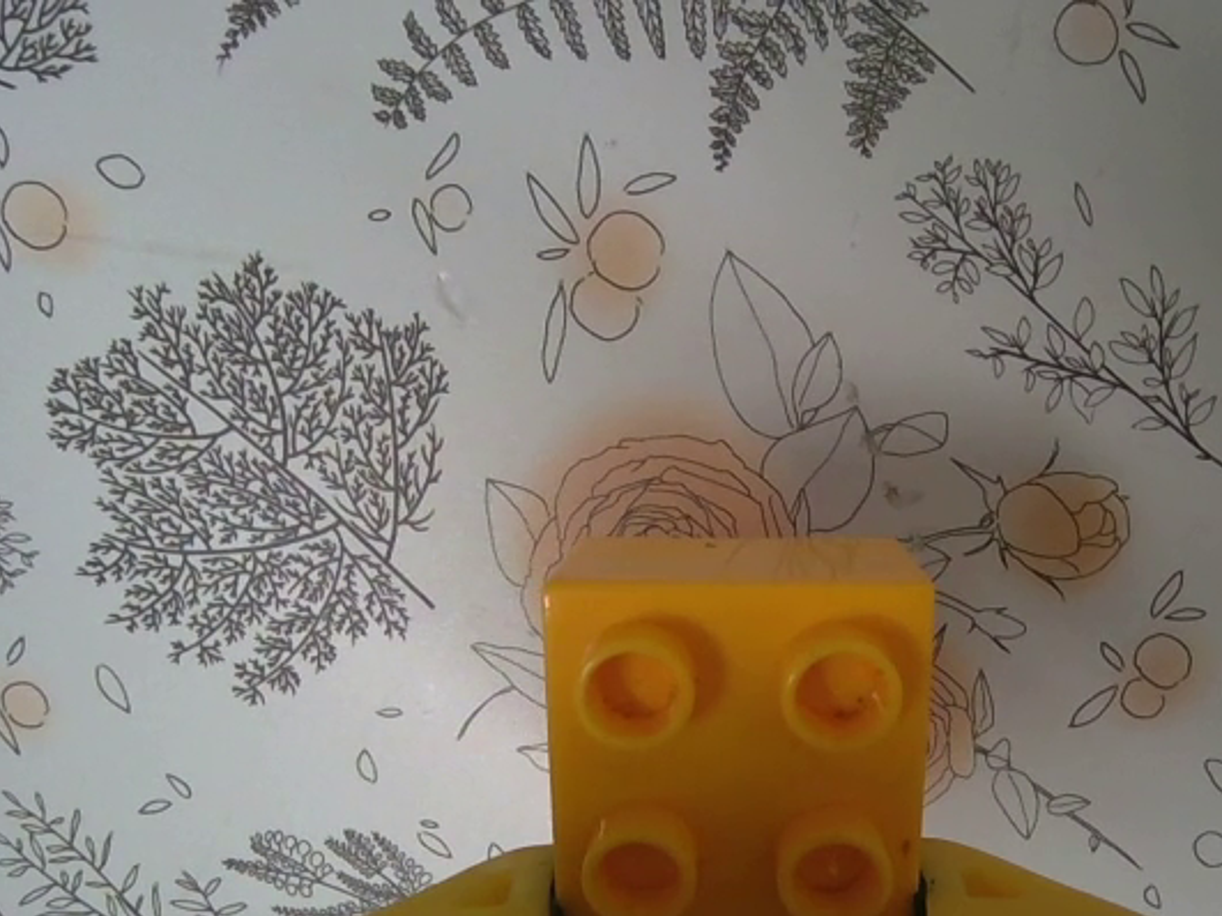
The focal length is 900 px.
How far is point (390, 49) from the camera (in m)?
0.12
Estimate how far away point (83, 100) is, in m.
0.12
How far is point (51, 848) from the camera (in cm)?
14.1
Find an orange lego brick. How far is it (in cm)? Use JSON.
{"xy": [742, 680], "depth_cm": 7.7}
